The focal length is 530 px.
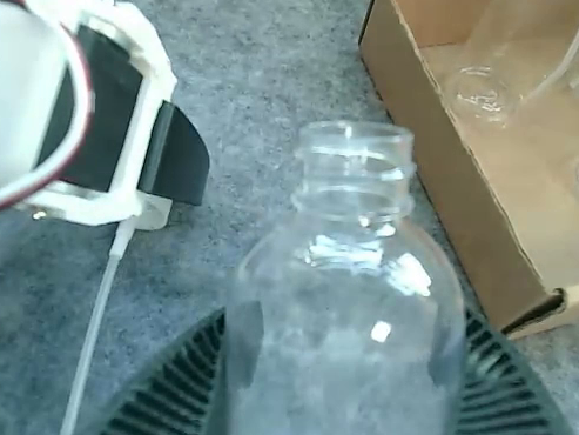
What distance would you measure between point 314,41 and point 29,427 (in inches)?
7.56

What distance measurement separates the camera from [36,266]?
17.9 centimetres

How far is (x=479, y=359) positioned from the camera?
104 millimetres

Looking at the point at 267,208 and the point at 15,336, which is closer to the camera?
the point at 15,336

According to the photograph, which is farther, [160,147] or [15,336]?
[15,336]

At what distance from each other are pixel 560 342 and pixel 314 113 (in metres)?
0.133

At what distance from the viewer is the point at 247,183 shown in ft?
0.673

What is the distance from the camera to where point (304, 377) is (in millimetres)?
95

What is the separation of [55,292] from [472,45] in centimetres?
21.1

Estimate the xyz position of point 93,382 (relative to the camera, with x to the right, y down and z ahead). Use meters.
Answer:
(-0.058, 0.049, 0.162)

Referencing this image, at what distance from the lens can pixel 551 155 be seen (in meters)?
0.232

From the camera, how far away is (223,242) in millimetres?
191

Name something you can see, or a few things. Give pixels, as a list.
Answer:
- clear bottle (349, 306)

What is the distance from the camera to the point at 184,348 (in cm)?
10.2

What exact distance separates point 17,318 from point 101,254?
31 mm

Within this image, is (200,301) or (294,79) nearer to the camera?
(200,301)

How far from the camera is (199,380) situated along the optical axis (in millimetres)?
98

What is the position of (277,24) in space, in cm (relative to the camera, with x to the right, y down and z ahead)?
(-0.6, -9.3, 25.4)
